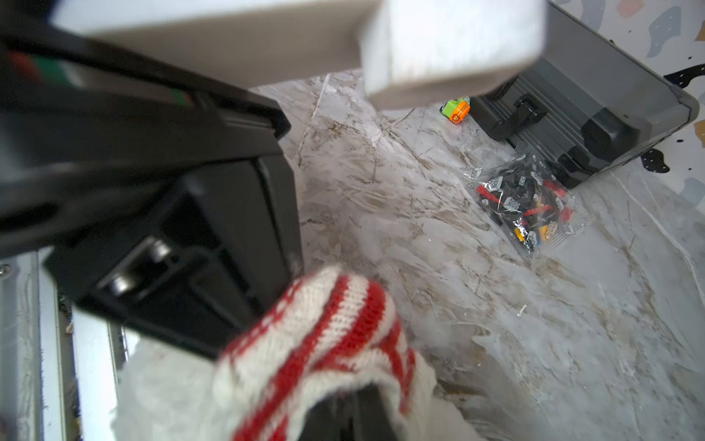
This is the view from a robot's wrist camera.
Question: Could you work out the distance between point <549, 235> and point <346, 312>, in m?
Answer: roughly 0.304 meters

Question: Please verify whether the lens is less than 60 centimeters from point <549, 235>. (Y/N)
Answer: Y

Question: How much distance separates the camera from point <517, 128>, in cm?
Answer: roughly 35.1 centimeters

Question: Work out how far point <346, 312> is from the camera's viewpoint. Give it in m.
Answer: roughly 0.079 meters

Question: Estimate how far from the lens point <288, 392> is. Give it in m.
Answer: roughly 0.068 meters

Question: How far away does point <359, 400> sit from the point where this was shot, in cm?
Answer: roughly 6.8 centimeters

